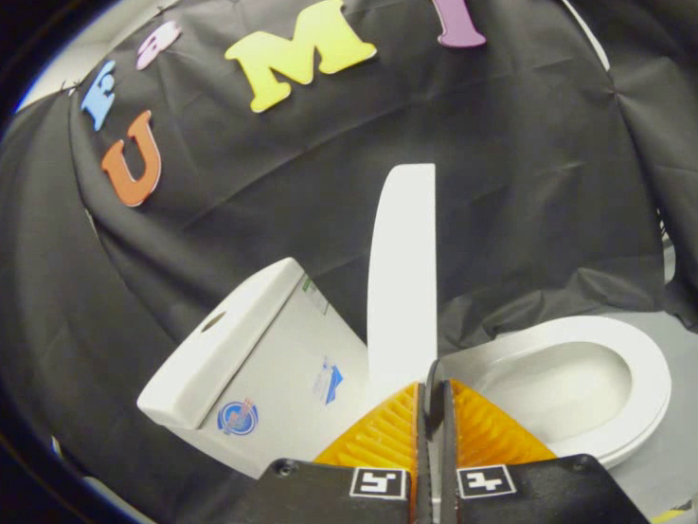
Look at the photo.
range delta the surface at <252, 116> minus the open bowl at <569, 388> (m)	0.429
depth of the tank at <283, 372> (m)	0.367
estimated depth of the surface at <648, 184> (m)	0.598
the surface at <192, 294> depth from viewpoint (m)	1.089
